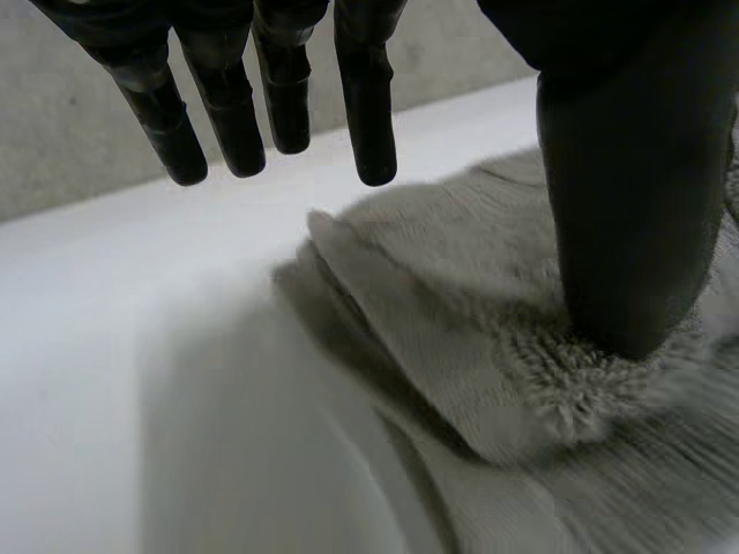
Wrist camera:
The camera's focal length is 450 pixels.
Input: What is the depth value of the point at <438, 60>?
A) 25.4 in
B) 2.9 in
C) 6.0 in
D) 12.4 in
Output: A
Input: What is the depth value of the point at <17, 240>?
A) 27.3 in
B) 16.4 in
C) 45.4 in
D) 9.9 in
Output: B
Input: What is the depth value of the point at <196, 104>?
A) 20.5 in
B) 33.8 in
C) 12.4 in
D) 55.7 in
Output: A
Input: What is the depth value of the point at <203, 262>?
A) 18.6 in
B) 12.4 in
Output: B
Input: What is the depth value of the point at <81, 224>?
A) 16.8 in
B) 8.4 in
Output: A
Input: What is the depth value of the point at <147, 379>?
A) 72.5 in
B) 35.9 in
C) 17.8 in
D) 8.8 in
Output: D
